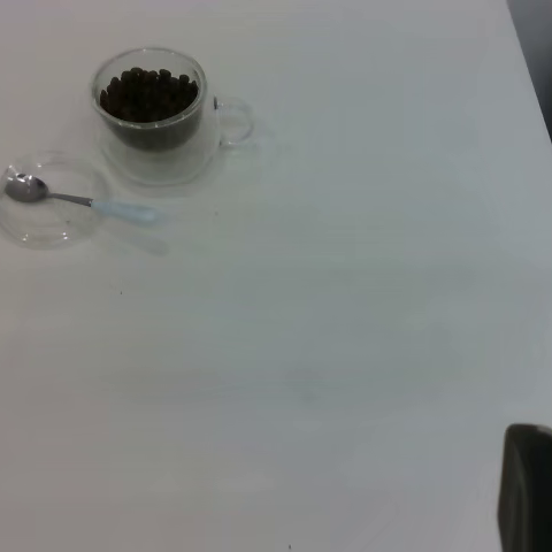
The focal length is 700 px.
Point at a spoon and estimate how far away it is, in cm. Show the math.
Pixel: (24, 189)
Endpoints: (6, 184), (158, 213)
Apparent size = √((158 - 6)² + (213 - 184)²) = 155 px
Actual size ≈ 12.2 cm
Distance = focal length · actual size / apparent size = 700 · 12.2 / 155 = 55.1 cm
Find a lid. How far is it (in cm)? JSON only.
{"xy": [47, 223], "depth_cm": 55.6}
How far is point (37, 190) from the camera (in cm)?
56.7
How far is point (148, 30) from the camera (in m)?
0.679
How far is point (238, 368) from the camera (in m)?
0.503
